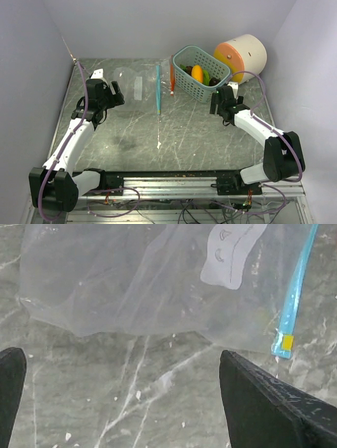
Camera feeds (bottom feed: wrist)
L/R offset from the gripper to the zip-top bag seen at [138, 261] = left 2 mm
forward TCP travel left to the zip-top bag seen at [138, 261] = 174 mm
